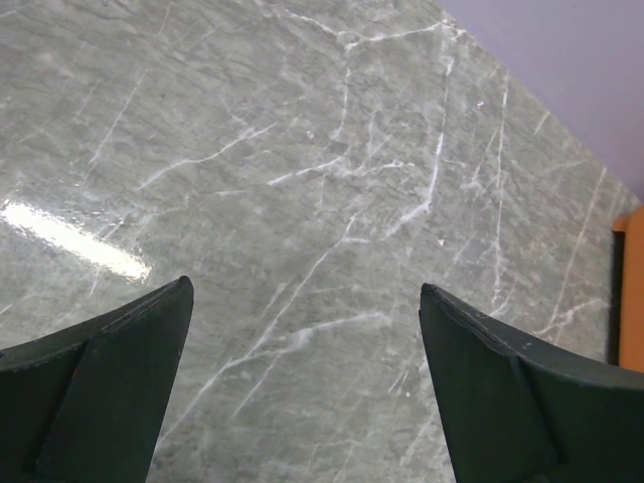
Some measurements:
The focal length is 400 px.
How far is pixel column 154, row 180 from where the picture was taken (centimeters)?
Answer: 29.0
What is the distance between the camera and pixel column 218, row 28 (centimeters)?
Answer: 33.6
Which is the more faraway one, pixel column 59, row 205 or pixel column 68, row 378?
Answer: pixel column 59, row 205
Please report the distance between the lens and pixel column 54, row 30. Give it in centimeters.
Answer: 27.5
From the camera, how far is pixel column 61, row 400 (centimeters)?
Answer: 7.6
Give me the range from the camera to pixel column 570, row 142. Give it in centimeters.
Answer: 57.9
